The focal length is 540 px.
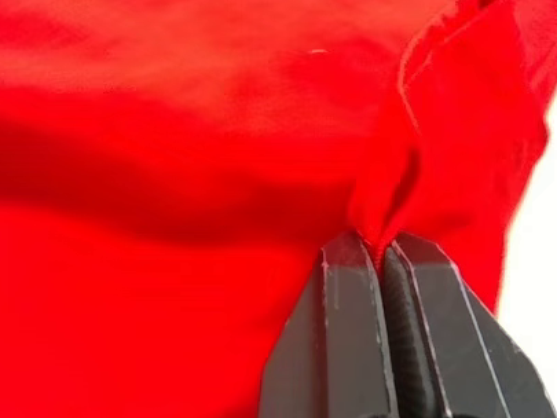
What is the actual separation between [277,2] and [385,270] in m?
0.097

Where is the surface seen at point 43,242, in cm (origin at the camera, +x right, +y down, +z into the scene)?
(-4.8, 0.7, 11.3)

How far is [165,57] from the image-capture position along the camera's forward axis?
0.131 m

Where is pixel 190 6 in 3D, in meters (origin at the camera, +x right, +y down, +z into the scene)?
(-0.023, -0.054, 0.144)

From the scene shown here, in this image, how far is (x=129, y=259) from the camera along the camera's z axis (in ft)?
0.366

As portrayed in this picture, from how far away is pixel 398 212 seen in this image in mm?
86

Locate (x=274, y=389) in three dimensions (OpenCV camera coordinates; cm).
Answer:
(0.0, 2.1, 6.5)

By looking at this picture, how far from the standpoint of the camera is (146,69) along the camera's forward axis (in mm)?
127

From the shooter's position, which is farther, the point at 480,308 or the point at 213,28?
the point at 213,28

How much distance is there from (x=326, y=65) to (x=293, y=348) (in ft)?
0.278

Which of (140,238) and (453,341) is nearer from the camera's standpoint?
(453,341)

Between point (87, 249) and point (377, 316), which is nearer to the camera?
point (377, 316)

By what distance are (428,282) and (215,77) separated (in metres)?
0.078

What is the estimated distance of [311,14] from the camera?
14.5cm

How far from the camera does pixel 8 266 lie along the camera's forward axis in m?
0.112

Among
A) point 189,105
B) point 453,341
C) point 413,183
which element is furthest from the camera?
point 189,105

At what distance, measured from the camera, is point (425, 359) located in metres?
0.062

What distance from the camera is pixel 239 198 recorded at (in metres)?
0.112

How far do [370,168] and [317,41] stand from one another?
60mm

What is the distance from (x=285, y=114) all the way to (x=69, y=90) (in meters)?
0.047

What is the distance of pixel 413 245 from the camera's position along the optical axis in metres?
0.081

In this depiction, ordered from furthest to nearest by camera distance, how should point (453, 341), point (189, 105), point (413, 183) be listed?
point (189, 105) > point (413, 183) > point (453, 341)
